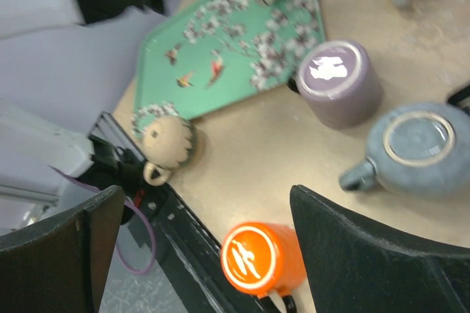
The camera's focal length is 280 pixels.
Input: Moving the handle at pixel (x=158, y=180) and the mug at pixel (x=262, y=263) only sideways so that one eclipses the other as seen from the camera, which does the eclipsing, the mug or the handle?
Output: the mug
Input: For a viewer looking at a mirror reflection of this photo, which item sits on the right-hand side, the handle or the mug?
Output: the handle
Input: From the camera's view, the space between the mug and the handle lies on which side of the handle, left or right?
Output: right
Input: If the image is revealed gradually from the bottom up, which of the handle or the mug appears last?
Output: the handle
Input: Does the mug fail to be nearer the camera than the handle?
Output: no
